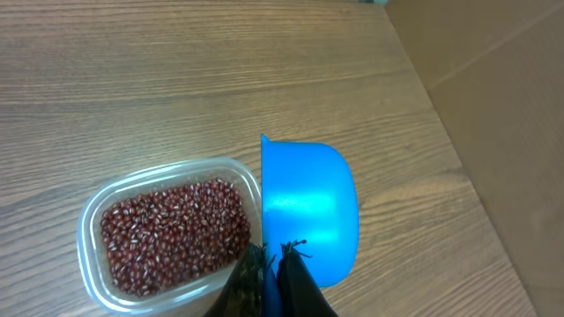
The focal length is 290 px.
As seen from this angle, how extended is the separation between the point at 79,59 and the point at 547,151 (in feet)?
2.100

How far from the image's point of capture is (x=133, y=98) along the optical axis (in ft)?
1.125

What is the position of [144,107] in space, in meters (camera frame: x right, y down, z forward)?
(-0.163, -0.060, 0.345)

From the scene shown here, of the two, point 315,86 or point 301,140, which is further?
point 315,86

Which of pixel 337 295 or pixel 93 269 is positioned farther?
pixel 337 295

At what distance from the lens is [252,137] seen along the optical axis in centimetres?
38.3

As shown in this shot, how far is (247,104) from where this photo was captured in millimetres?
398

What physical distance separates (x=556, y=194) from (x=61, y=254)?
0.631 meters

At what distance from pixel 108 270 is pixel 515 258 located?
59.8cm

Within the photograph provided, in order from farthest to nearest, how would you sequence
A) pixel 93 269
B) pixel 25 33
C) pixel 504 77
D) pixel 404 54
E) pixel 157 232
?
pixel 404 54
pixel 504 77
pixel 25 33
pixel 157 232
pixel 93 269

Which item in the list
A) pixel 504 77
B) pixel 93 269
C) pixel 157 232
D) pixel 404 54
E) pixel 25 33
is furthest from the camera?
pixel 404 54

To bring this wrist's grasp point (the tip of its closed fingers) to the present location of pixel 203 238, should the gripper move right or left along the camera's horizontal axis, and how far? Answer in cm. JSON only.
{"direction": "left", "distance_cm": 7.4}

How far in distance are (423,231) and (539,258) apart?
0.198 m

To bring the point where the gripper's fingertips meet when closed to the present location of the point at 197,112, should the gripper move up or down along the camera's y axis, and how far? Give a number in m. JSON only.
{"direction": "up", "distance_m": 0.092}

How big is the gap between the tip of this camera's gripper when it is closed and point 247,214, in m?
0.211

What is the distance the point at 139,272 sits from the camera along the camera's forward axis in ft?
0.810

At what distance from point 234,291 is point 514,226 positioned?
579mm

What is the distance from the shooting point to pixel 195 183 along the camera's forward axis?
30.0 centimetres

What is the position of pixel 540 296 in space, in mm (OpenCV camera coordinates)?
(422, 225, 459)

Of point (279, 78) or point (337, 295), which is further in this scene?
point (279, 78)

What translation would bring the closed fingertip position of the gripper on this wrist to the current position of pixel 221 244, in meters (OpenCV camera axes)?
(-0.057, 0.052, 0.188)

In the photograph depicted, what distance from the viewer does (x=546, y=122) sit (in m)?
0.406

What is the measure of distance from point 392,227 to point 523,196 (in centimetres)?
22.9

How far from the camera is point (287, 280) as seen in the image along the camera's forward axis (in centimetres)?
6.8

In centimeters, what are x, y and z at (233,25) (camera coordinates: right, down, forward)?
(-6.9, -20.0, 43.5)

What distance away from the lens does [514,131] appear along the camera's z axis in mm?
442

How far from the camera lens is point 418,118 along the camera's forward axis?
0.517 m
